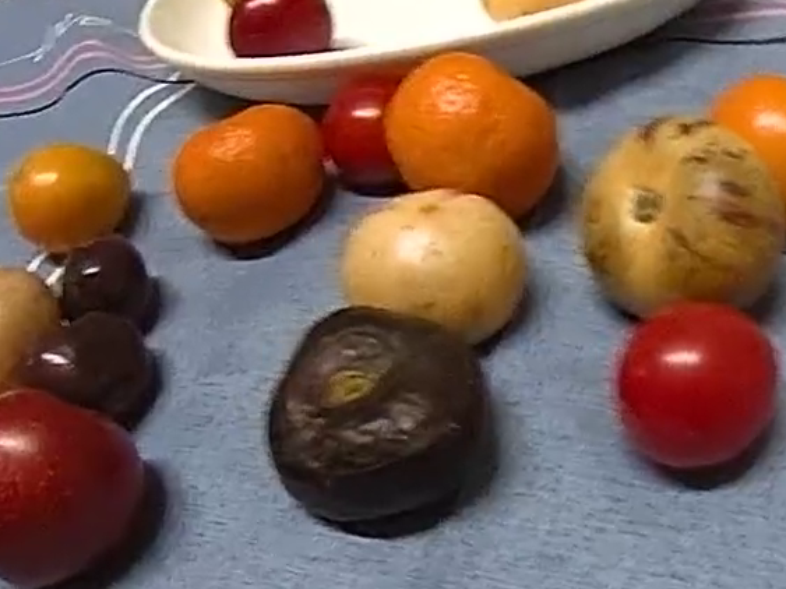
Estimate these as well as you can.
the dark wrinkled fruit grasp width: 1.7 inches.
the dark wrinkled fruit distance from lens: 6.2 inches.
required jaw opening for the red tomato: 1.2 inches.
